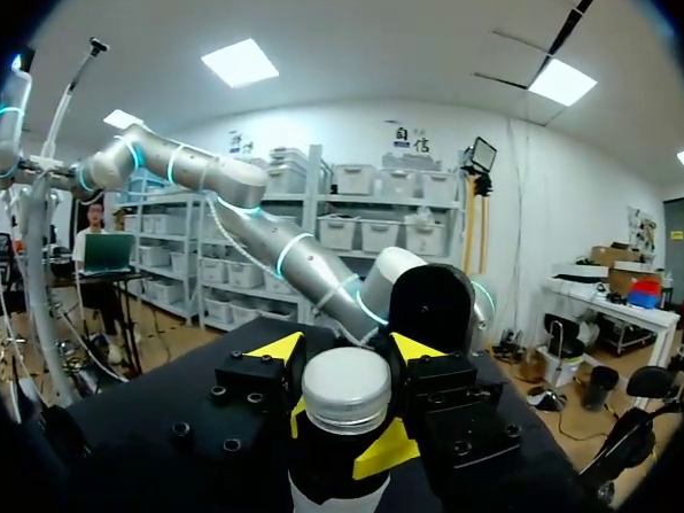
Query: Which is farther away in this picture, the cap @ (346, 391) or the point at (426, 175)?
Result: point at (426, 175)
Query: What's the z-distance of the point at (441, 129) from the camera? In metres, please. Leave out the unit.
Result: 1.99
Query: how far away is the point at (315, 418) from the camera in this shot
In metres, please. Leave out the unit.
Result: 0.08
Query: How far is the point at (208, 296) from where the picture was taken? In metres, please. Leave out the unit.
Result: 2.13
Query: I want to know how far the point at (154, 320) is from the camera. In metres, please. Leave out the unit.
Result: 2.05
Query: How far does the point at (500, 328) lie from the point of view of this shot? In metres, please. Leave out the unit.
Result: 1.94
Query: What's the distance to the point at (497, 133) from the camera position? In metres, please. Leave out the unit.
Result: 1.84
